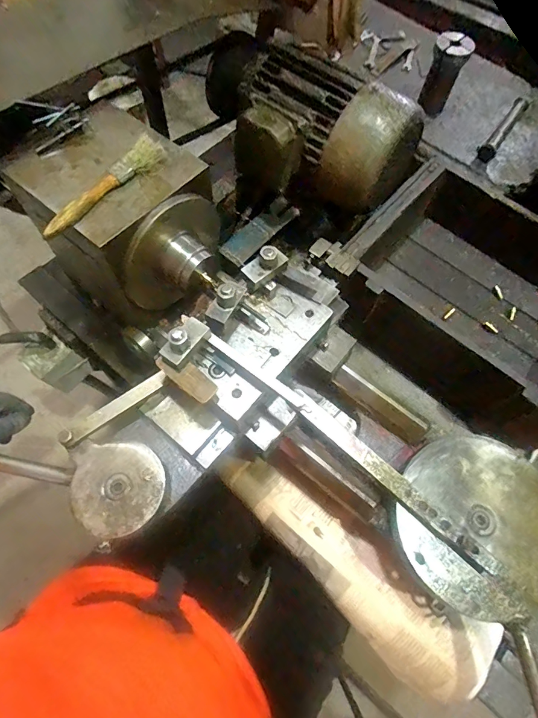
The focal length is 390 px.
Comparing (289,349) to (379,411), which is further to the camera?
(379,411)

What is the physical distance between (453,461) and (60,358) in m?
0.68

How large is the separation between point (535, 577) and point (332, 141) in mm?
597

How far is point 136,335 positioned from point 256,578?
0.40 m

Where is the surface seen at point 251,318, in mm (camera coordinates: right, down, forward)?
(-20, -47, 457)

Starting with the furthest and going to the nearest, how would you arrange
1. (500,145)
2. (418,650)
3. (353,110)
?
(500,145), (353,110), (418,650)

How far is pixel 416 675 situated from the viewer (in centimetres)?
48.2

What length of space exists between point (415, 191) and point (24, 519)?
1433 millimetres

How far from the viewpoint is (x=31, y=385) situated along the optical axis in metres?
1.37

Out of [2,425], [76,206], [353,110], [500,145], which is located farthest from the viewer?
[500,145]

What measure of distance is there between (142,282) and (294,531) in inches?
14.96

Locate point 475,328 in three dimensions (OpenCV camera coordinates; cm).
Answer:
(35.0, -5.2, 65.5)

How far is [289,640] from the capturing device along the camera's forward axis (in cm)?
54.3

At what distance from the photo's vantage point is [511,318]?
2.184 feet

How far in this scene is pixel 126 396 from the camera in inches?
17.23

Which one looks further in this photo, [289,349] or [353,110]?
[353,110]

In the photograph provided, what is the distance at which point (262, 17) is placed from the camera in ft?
2.32

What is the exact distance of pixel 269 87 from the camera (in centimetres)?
58.8

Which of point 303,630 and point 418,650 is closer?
point 418,650

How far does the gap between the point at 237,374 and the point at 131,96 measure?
1.616 ft

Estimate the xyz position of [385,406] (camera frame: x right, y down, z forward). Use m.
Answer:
(0.151, 0.062, 0.502)

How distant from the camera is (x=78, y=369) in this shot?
2.500 ft

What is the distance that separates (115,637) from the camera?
0.32 meters
